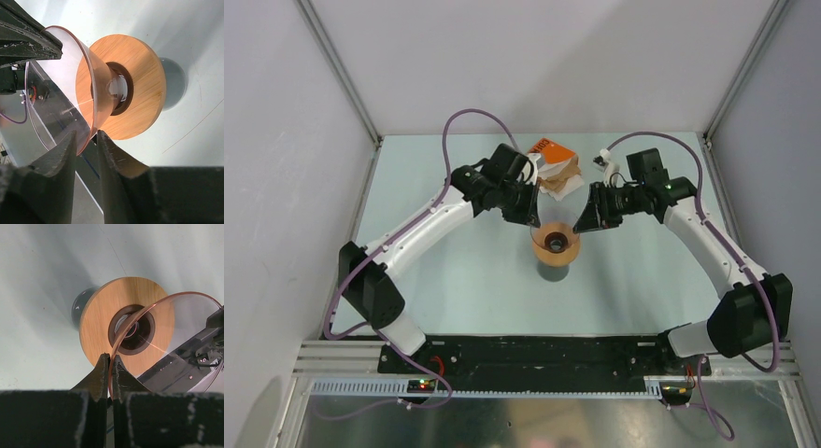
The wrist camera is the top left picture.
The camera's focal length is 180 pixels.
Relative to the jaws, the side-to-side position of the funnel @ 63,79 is 2.9 cm to the left.
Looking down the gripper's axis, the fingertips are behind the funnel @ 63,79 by 9.1 cm.
